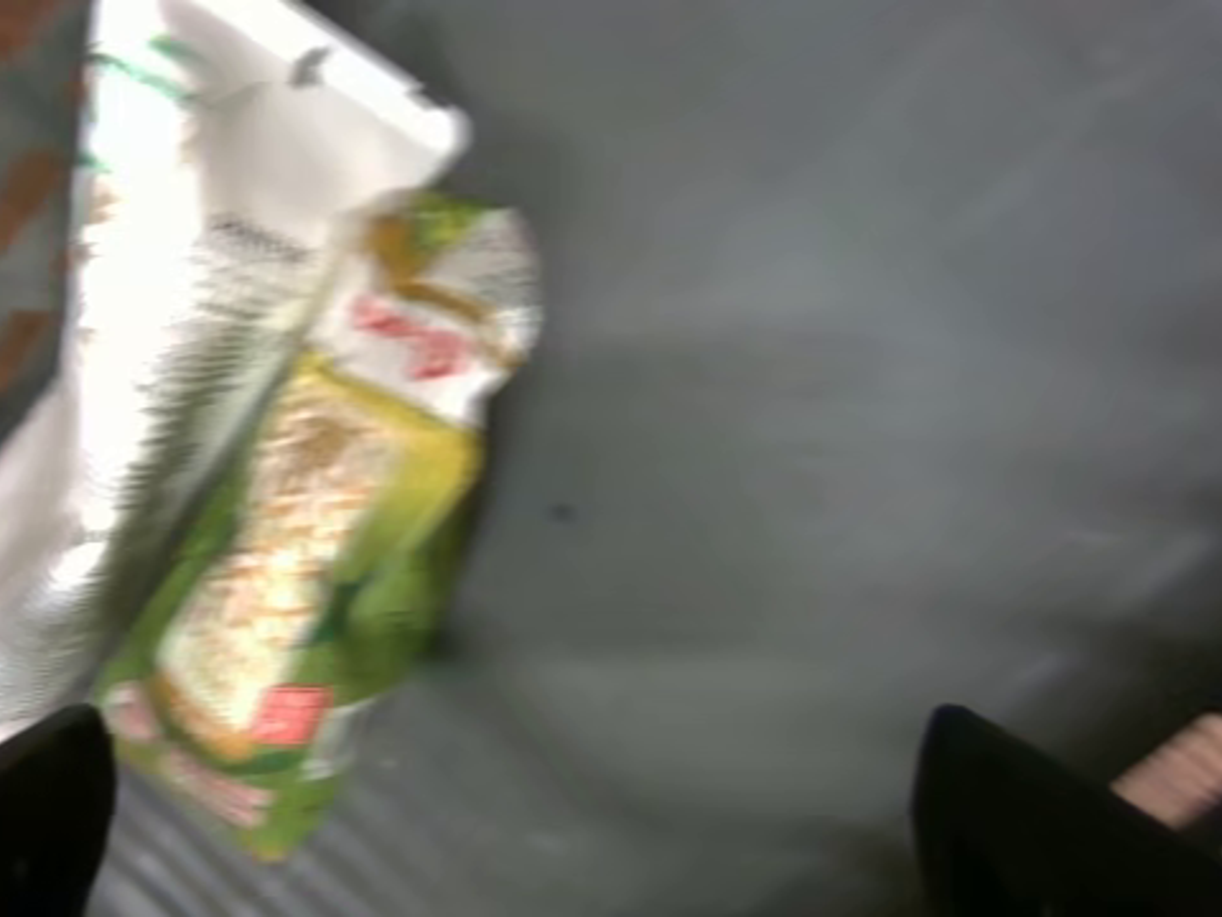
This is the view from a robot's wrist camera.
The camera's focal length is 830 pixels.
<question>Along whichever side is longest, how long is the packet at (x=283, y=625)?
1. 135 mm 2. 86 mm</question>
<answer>1. 135 mm</answer>
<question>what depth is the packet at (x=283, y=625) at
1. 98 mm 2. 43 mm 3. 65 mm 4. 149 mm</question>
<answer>4. 149 mm</answer>
